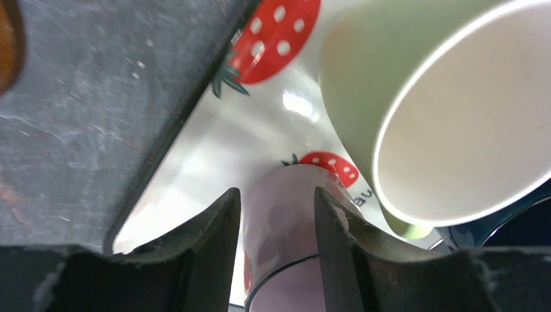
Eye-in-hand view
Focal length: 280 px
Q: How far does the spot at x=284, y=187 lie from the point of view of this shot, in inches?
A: 8 in
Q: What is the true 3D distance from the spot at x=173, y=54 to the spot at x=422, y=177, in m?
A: 0.14 m
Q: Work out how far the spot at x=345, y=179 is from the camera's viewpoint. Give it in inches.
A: 9 in
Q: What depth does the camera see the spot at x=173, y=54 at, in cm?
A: 16 cm
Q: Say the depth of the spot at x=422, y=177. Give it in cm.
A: 12 cm
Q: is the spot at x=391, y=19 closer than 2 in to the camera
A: no
